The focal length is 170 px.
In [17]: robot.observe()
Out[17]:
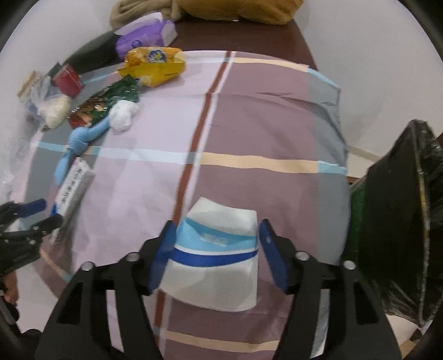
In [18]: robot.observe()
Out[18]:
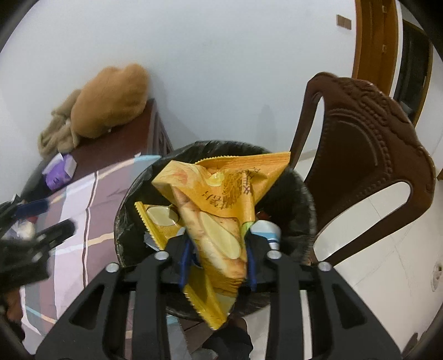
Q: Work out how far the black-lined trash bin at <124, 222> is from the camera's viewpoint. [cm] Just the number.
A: 19.2
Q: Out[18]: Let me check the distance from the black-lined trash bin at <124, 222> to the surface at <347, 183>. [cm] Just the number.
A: 46.3
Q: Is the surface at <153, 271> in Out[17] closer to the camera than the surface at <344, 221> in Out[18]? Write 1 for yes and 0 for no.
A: 1
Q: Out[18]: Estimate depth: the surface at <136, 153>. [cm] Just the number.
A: 44.7
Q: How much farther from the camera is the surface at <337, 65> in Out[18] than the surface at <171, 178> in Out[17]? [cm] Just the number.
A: 57.7
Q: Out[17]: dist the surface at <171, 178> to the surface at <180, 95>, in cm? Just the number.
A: 13.1
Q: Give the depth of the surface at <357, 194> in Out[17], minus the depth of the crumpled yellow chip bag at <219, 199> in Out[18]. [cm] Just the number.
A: 4.0
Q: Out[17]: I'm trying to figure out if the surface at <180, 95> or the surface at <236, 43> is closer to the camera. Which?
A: surface at <180, 95>
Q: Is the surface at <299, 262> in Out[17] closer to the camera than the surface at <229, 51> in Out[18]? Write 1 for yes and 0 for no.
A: 1
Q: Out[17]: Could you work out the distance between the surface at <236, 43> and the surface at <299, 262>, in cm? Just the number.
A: 39.8
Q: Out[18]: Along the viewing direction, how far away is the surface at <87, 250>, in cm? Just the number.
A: 27.1
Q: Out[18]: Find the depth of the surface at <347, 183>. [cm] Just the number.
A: 33.6
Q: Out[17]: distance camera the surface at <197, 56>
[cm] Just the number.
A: 25.9
